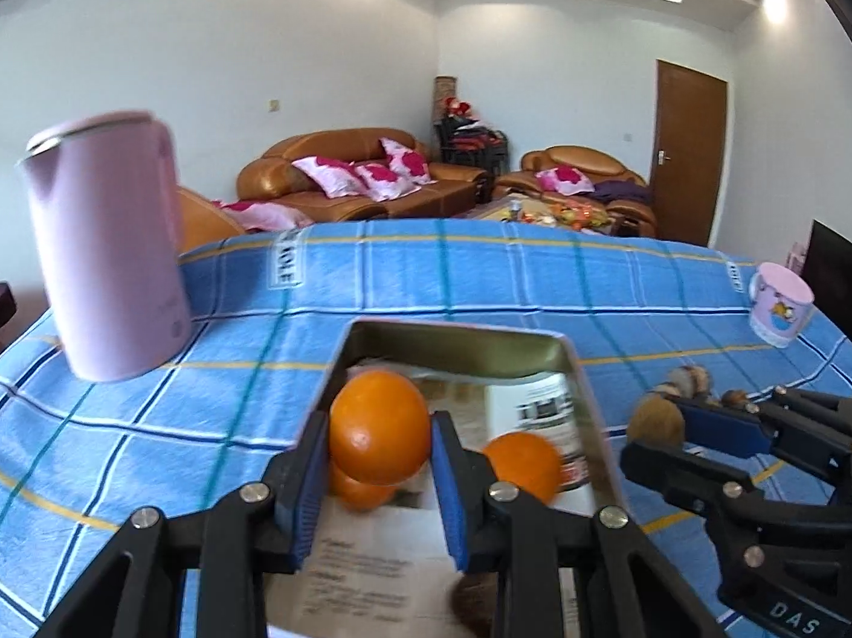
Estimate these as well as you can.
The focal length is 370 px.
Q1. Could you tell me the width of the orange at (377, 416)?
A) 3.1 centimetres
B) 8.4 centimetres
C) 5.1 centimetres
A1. A) 3.1 centimetres

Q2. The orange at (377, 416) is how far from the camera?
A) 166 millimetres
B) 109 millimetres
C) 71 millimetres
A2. B) 109 millimetres

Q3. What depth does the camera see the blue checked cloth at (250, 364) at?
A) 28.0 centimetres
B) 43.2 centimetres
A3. A) 28.0 centimetres

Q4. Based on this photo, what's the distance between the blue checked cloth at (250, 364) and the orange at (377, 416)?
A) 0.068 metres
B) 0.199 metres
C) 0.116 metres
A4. B) 0.199 metres

